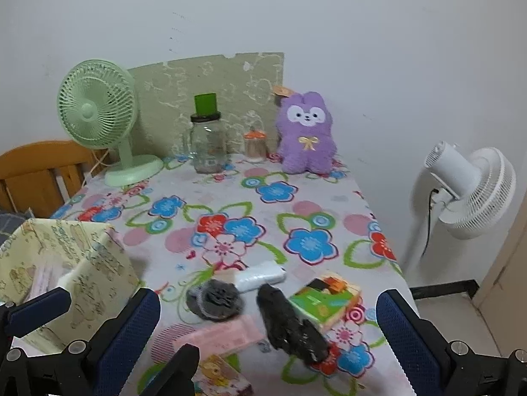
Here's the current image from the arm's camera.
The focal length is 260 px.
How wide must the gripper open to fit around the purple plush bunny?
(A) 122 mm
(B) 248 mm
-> (A) 122 mm
